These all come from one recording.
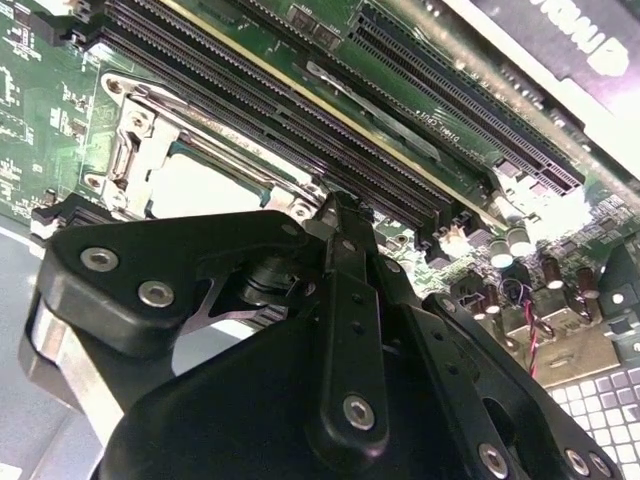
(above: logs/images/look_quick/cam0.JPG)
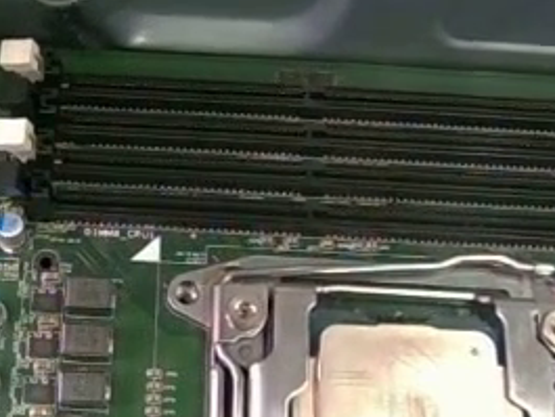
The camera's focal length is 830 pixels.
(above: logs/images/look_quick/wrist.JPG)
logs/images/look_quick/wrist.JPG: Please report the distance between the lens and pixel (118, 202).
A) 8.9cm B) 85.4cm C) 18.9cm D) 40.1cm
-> C
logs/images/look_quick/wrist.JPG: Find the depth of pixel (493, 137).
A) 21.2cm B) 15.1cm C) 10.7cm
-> A
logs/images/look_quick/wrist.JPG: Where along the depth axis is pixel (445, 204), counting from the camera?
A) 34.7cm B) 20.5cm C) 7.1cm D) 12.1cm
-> B
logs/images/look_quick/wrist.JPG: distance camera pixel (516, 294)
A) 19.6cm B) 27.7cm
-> A
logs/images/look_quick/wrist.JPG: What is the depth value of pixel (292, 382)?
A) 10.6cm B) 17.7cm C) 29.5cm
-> B
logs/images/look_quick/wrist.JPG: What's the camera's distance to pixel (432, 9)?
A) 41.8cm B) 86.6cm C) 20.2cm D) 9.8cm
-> C
